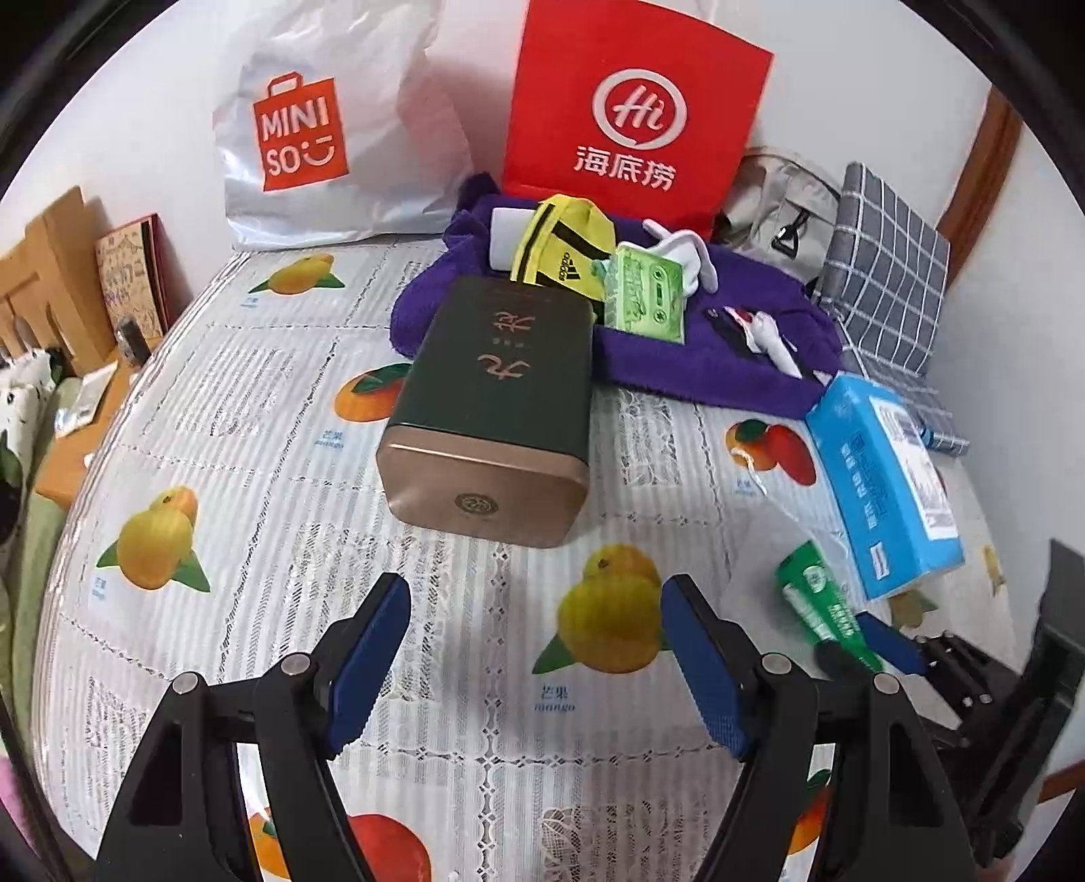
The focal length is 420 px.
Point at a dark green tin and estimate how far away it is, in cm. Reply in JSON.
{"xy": [494, 406], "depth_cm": 15.7}
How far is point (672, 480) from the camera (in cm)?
23.3
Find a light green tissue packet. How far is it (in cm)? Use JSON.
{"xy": [645, 291], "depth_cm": 25.1}
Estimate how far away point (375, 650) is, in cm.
8.5
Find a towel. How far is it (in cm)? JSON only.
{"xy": [678, 359], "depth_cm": 24.3}
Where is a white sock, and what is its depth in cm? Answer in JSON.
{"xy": [685, 250], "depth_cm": 29.3}
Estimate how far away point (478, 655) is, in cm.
16.4
